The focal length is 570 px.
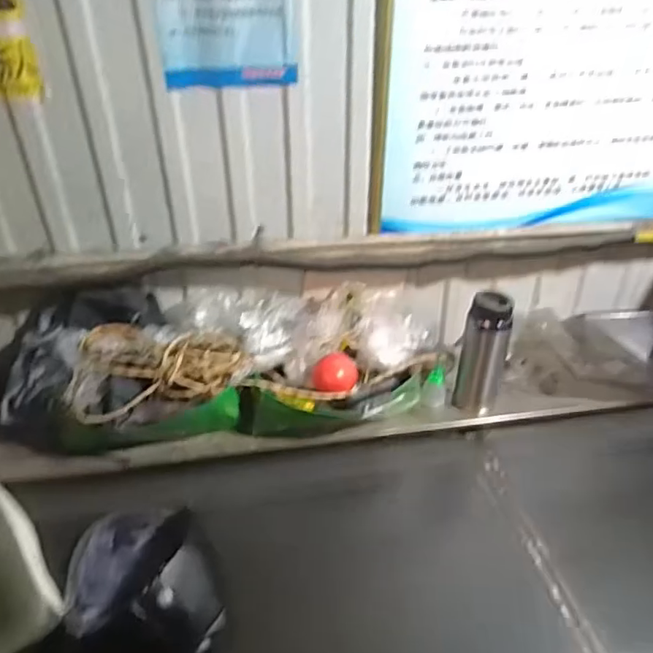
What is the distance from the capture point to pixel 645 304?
1234mm

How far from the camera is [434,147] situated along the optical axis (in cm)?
96.0

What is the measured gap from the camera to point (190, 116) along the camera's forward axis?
34.14 inches

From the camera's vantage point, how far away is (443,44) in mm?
858

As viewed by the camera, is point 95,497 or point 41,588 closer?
point 41,588

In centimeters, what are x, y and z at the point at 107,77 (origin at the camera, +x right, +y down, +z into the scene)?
(-31.2, -35.4, 81.2)

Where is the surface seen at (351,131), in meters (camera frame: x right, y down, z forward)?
(0.041, -0.315, 0.923)

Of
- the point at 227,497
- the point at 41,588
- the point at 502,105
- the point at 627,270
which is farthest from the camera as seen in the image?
the point at 627,270

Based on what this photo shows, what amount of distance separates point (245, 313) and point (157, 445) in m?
0.267

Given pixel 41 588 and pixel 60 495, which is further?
pixel 60 495

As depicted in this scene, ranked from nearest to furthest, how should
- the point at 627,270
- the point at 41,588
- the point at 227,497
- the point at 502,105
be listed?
the point at 41,588 < the point at 502,105 < the point at 227,497 < the point at 627,270

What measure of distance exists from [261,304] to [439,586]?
1.891 ft

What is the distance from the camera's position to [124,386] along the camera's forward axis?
92.4 centimetres

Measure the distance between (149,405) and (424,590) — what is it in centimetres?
54.1

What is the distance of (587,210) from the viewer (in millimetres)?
1067

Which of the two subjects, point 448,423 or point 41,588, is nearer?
point 41,588

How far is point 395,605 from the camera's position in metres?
0.942

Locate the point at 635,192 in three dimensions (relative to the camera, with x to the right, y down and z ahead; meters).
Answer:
(0.572, -0.248, 1.056)

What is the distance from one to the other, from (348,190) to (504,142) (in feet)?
0.908

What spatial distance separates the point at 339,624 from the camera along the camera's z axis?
96.0cm

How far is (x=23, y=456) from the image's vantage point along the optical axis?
0.995m

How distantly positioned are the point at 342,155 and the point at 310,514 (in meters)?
0.633

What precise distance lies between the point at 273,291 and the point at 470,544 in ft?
1.828
